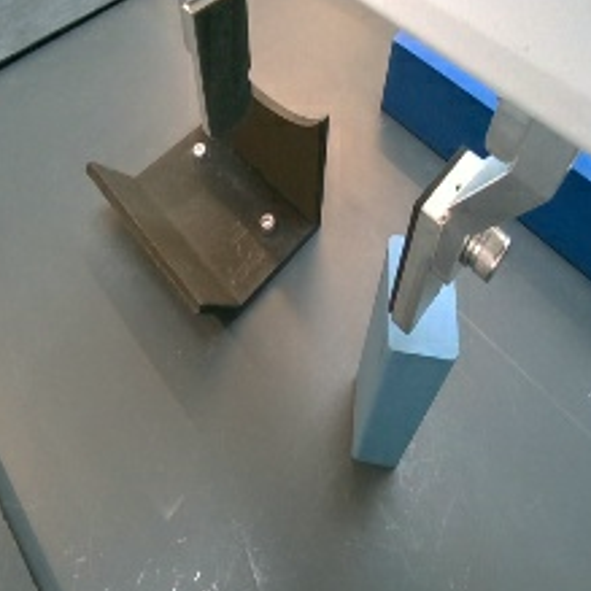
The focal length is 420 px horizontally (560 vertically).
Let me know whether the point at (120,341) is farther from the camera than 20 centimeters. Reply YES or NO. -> YES
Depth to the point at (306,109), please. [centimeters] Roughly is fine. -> 36
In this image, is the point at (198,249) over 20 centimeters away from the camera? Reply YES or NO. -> YES
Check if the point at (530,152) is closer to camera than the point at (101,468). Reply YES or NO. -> YES
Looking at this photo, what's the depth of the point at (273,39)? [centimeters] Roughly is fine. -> 40
